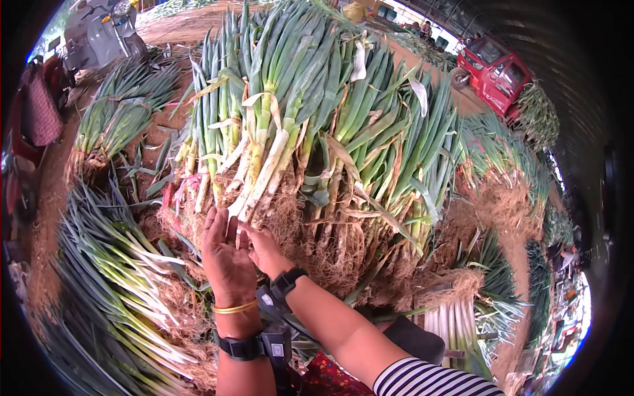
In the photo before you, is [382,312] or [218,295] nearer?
[218,295]

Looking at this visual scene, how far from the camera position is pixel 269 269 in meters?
0.361

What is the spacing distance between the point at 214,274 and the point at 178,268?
0.546 meters

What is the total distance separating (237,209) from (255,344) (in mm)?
310

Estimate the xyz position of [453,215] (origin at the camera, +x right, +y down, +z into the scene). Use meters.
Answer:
(0.984, 0.151, 1.117)

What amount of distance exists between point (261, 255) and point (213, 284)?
0.167m

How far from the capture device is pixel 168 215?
619mm

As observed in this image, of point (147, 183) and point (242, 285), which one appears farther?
point (147, 183)

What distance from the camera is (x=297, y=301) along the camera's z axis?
30.1 centimetres

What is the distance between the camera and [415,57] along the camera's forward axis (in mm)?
2866

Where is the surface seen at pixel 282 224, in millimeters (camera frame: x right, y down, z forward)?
(-68, 80, 509)

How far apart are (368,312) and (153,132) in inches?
57.47

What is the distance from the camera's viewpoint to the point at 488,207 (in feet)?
3.867

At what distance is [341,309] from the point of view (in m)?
0.278

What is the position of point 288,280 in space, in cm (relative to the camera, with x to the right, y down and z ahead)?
(-3.5, 15.4, 33.0)

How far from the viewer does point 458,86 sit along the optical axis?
2.568m

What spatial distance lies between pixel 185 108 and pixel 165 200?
76.9 cm

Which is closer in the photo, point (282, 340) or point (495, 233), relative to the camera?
point (282, 340)

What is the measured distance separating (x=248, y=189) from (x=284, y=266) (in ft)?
0.653

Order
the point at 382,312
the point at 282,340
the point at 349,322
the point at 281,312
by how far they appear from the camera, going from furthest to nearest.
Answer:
the point at 382,312 > the point at 281,312 > the point at 349,322 > the point at 282,340

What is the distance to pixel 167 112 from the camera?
94.3cm

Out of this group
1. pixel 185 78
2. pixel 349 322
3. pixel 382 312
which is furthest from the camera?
pixel 185 78

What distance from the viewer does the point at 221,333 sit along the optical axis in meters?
0.199
